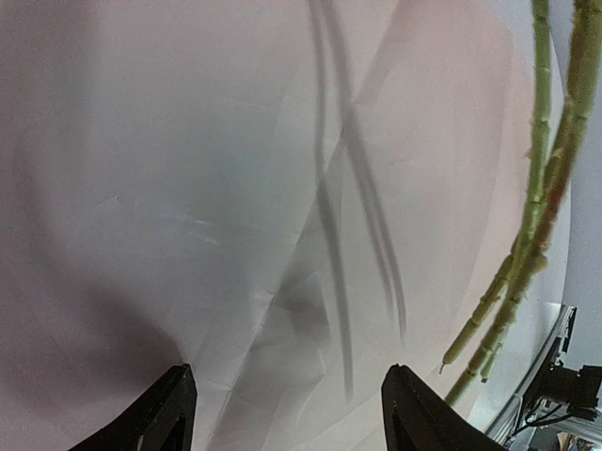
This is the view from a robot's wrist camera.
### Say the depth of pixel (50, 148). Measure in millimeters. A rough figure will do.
About 68 mm

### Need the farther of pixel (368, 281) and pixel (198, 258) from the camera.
Pixel (368, 281)

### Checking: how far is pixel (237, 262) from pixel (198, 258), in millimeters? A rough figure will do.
About 13 mm

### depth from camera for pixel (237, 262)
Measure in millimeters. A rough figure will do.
About 101 mm

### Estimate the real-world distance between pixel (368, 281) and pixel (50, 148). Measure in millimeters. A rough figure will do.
About 127 mm

